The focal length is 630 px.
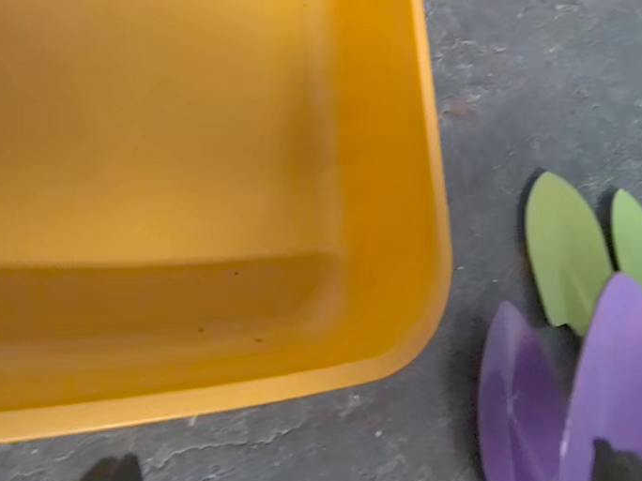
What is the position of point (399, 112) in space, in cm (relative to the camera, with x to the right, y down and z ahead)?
(3.9, -6.0, 30.4)

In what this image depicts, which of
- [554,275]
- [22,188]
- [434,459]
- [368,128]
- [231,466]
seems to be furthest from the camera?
[554,275]

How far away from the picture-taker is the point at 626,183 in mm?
489

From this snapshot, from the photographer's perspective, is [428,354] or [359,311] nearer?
[359,311]

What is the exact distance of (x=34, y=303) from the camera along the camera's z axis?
0.259 m

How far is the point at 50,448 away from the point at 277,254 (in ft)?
0.391

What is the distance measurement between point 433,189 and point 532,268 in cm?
16.2

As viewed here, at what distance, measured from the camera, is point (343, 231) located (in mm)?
330

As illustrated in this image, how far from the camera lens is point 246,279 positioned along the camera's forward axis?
0.305m

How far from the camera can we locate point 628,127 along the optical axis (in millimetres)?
505

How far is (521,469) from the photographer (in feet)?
1.216

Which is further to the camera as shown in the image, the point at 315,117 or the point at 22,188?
the point at 315,117

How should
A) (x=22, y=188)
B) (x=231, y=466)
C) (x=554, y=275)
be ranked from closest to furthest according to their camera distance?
1. (x=22, y=188)
2. (x=231, y=466)
3. (x=554, y=275)

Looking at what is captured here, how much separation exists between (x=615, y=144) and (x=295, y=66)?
0.295 m

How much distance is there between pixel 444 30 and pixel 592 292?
0.646 feet

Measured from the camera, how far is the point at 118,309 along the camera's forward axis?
0.275m

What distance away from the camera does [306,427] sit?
1.032 feet

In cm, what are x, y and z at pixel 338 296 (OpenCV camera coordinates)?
(1.0, 2.4, 31.9)

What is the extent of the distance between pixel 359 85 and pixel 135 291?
5.83 inches

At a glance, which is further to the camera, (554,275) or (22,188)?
(554,275)

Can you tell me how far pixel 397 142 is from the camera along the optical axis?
306 mm

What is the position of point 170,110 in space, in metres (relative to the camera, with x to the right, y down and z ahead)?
(-0.071, -0.059, 0.297)

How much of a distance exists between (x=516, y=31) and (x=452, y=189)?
0.147 metres
